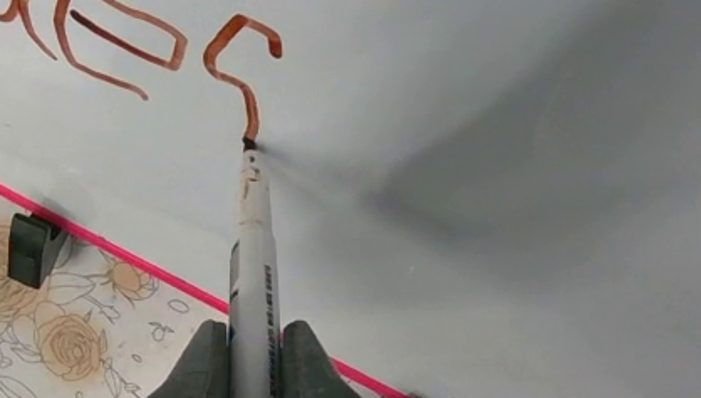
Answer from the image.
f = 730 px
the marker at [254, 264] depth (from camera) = 14.9 cm.
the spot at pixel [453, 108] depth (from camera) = 17.4 cm.
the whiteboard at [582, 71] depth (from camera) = 15.9 cm.
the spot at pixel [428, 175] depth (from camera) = 19.0 cm.
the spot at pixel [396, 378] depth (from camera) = 24.3 cm.
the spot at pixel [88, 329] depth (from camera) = 27.7 cm.
